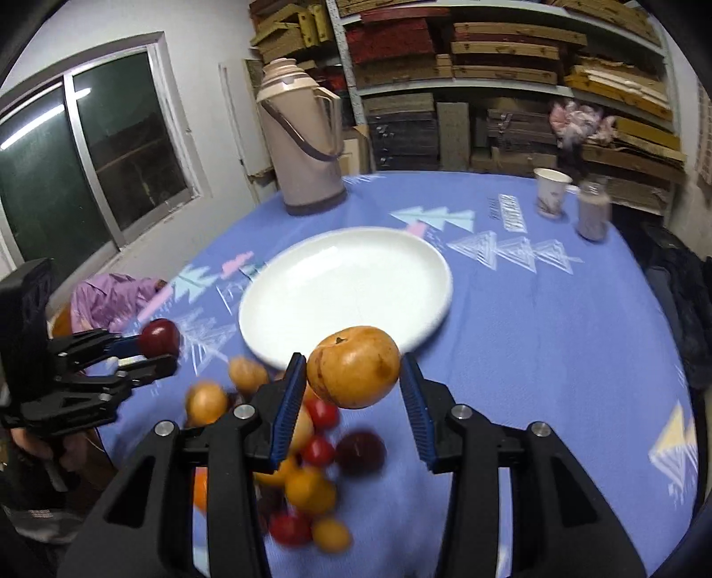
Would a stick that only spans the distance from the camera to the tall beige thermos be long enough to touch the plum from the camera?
Yes.
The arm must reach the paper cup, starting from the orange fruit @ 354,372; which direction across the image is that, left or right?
Right.
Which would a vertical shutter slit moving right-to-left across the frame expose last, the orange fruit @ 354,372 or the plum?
The plum.
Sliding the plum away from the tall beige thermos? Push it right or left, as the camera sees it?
Left.
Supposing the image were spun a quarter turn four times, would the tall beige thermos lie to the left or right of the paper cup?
Left.
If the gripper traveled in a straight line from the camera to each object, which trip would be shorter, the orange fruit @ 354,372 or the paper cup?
The orange fruit.
